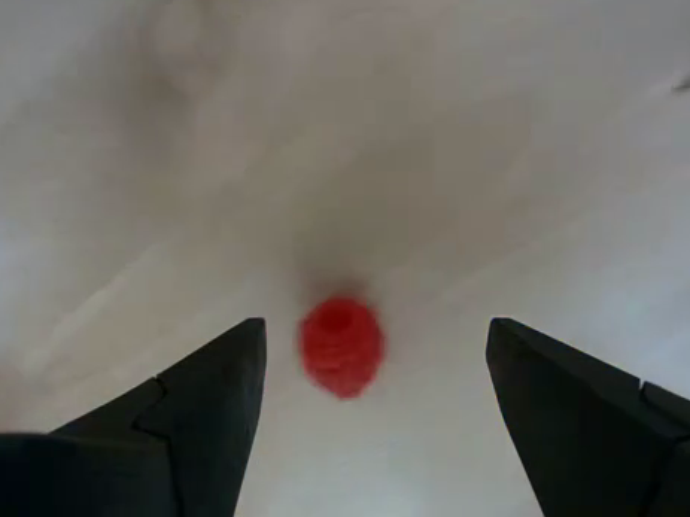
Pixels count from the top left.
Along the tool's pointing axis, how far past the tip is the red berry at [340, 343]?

0.4 inches.

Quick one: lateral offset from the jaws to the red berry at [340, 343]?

Left 0.2 inches.

